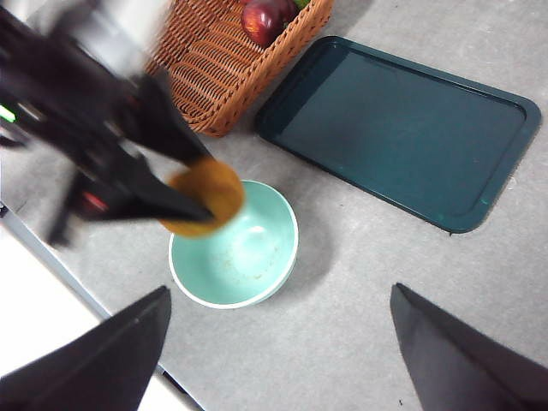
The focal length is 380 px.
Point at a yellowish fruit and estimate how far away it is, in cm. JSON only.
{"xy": [205, 196], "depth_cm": 26.8}
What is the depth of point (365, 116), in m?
0.427
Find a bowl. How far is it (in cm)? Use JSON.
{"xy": [235, 248], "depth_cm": 40.0}
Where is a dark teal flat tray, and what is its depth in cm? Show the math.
Position in the image: (397, 128)
Opposite edges: (292, 68), (510, 176)
Size in the image = √((510 - 292)² + (176 - 68)²) = 243 px
True size ≈ 27.1 cm
Depth = focal length · true size / size in the image = 380 · 27.1 / 243 = 42.4 cm
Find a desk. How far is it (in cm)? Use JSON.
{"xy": [360, 273], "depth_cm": 35.9}
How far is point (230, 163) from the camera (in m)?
0.447
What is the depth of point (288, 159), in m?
0.431
